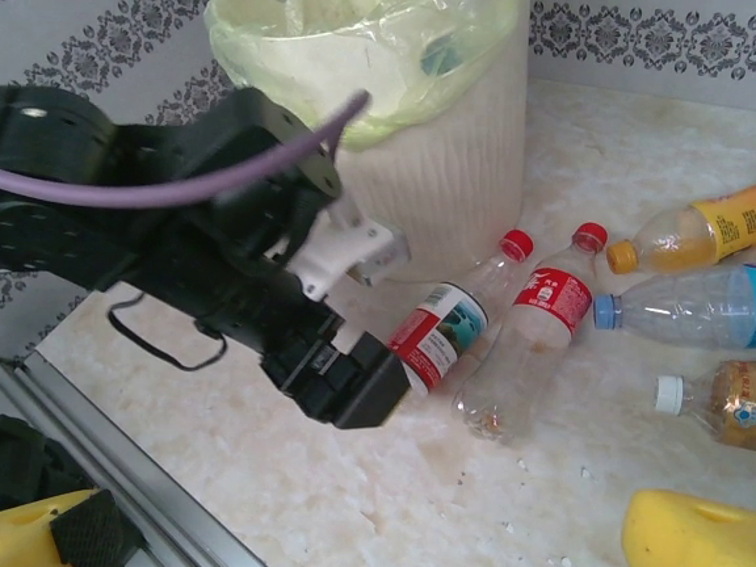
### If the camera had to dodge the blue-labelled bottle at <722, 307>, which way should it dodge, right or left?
Left

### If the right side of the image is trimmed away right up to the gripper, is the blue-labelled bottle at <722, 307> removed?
Yes

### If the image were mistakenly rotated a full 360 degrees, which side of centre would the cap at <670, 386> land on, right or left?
Right

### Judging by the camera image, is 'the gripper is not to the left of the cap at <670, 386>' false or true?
False

